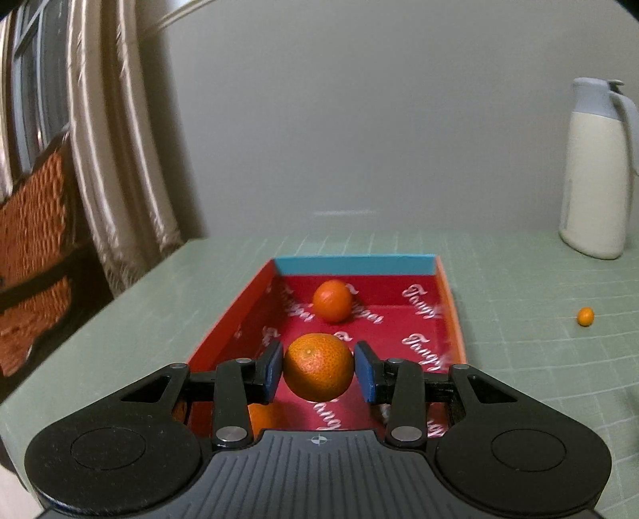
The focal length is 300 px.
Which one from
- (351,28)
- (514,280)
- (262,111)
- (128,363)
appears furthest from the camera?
(262,111)

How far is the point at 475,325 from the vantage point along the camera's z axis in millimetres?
256

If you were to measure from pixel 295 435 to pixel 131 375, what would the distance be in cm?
27.1

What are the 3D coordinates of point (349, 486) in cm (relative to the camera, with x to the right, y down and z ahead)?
(0.6, 3.9, 4.5)

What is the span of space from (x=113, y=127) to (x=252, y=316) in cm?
56.4

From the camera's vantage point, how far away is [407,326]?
10.55 inches

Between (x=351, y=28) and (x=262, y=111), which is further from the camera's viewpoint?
(x=262, y=111)

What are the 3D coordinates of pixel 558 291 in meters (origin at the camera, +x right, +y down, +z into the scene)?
(0.281, 0.018, 0.267)

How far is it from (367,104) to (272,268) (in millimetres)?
333

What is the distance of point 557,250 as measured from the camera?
34.3 cm

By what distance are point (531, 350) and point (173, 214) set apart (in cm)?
67.8

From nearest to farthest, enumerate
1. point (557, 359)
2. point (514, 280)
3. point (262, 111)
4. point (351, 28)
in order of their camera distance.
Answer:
point (557, 359), point (514, 280), point (351, 28), point (262, 111)

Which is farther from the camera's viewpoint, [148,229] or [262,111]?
[148,229]

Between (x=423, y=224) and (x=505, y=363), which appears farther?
(x=423, y=224)

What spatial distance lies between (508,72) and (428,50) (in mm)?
138

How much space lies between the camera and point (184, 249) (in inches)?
22.14

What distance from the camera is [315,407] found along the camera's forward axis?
204 mm

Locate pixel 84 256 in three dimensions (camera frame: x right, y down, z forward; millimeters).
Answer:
(-571, -48, 566)

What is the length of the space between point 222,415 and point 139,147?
0.644 m

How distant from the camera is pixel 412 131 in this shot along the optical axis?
436 mm

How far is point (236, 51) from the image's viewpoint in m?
0.441

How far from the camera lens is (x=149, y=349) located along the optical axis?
0.936ft

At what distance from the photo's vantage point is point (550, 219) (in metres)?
0.412
